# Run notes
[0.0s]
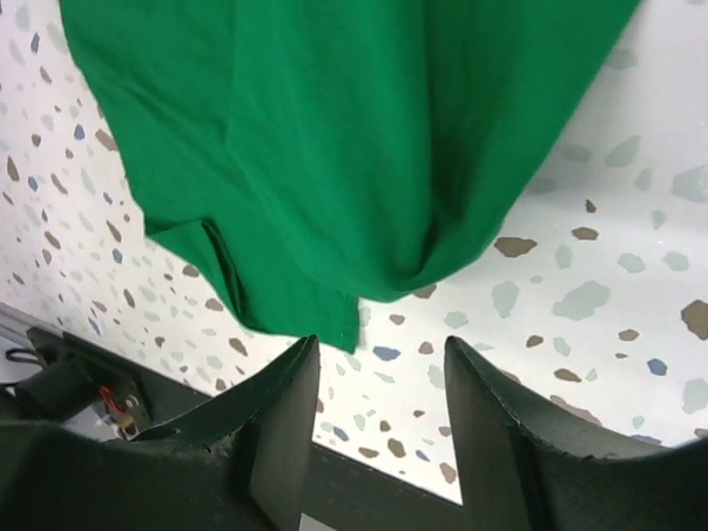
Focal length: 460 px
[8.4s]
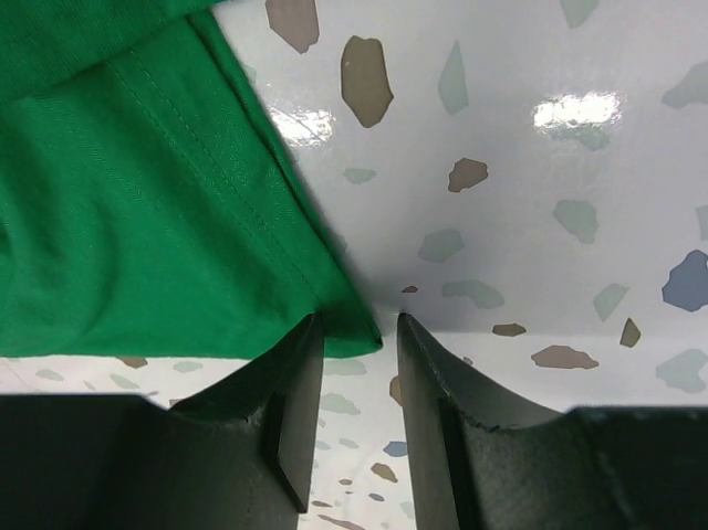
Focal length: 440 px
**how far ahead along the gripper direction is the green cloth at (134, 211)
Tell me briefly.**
0.021 meters.

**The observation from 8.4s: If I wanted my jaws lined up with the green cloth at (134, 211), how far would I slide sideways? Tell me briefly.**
Best guess: 0.071 meters to the left.

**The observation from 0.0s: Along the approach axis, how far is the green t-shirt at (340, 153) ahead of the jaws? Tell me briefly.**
Approx. 0.062 meters.

